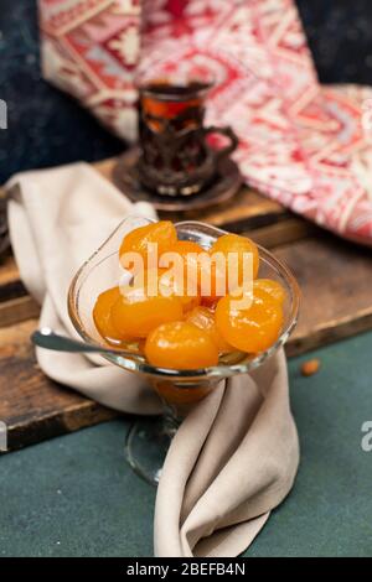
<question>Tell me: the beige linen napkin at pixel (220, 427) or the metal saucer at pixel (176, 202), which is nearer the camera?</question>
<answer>The beige linen napkin.</answer>
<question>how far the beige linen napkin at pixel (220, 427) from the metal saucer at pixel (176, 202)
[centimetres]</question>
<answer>~22.6 cm.</answer>
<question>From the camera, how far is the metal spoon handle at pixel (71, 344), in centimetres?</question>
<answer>~62.8 cm.</answer>
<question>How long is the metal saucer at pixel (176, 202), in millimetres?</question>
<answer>~90 mm.</answer>
